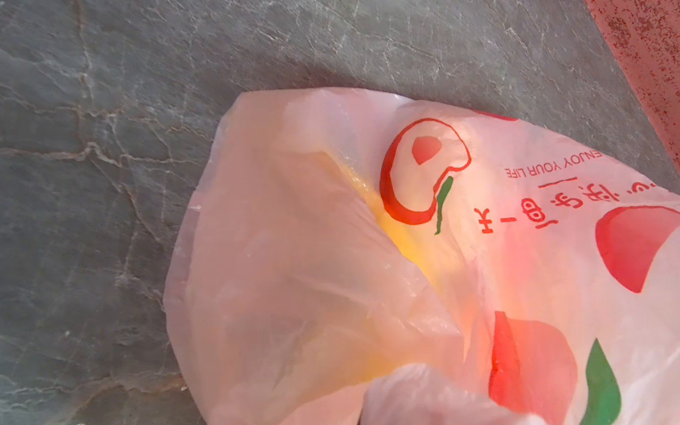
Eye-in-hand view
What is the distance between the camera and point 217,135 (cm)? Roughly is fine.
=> 19cm.
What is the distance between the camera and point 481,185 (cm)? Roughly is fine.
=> 18cm.
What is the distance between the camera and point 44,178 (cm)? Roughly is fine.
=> 16cm.
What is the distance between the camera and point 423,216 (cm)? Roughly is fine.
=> 17cm.
